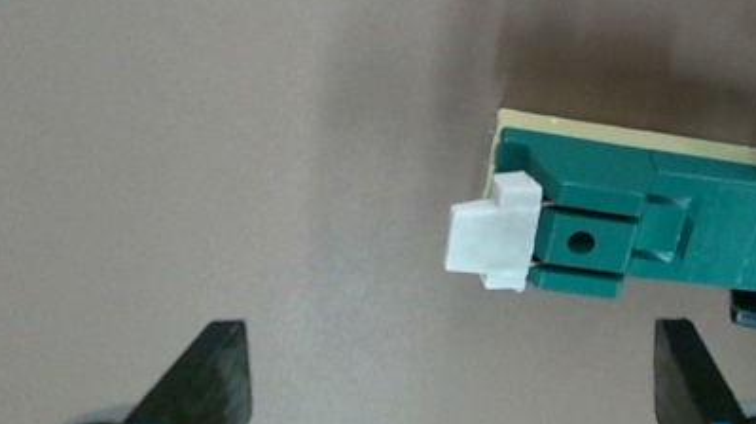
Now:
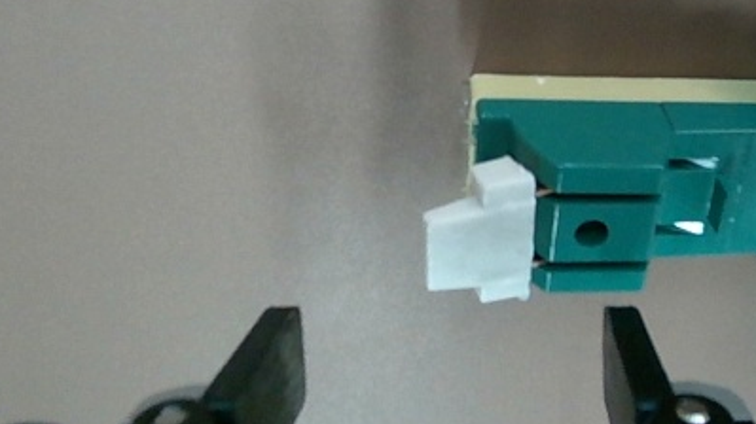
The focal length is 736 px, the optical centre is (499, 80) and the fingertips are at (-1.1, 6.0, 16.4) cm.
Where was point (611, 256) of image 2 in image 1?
[594, 265]
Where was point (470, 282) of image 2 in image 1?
[479, 269]
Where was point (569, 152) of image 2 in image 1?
[571, 174]
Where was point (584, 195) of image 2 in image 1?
[579, 210]
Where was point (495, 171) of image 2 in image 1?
[511, 180]
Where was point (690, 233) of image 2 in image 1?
[661, 260]
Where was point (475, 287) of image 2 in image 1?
[482, 274]
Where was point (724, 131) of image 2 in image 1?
[697, 177]
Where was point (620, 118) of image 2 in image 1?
[614, 155]
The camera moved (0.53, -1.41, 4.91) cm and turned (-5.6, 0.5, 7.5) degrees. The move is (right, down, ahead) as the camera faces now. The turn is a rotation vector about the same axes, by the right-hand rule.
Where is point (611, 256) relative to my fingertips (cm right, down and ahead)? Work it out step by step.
In image 1: (594, 265)
Lens distortion: small
Without the rotation = (594, 265) rotated by (5.6, -0.5, -7.5) degrees = (604, 177)
Disparity in y = 177 - 256 = -79 px
Pixels from centre = 177 - 80 = 97 px
Depth = (focal length * move down - pixels from centre * move ahead) / disparity = (736 * (-1.41) - 97 * 4.91) / (-79) = (-1037.76 - 476.27) / (-79) = -1514.03 / (-79) = 19.2 cm
Right of the camera = (x - centre x) * depth / focal length = (611 - 499) * 19.2 / 736 = 2.9 cm
Down from the camera = (y - centre y) * depth / focal length = (256 - 80) * 19.2 / 736 = 4.6 cm
Offset = (right, down, depth) - fingertips = (2.9, 4.6, 19.2) - (-1.1, 6.0, 16.4) = (4.0, -1.4, 2.8) cm
If I closed now, would that point be between the fingertips? no
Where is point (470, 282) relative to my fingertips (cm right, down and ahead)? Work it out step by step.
In image 1: (479, 269)
Lens distortion: small
Without the rotation = (479, 269) rotated by (5.6, -0.5, -7.5) degrees = (493, 196)
Disparity in y = 196 - 282 = -86 px
Pixels from centre = 196 - 80 = 116 px
Depth = (focal length * move down - pixels from centre * move ahead) / disparity = (736 * (-1.41) - 116 * 4.91) / (-86) = (-1037.76 - 569.56) / (-86) = -1607.32 / (-86) = 18.7 cm
Right of the camera = (x - centre x) * depth / focal length = (470 - 499) * 18.7 / 736 = -0.7 cm
Down from the camera = (y - centre y) * depth / focal length = (282 - 80) * 18.7 / 736 = 5.1 cm
Offset = (right, down, depth) - fingertips = (-0.7, 5.1, 18.7) - (-1.1, 6.0, 16.4) = (0.4, -0.9, 2.3) cm
If I closed now, would that point be between the fingertips? no
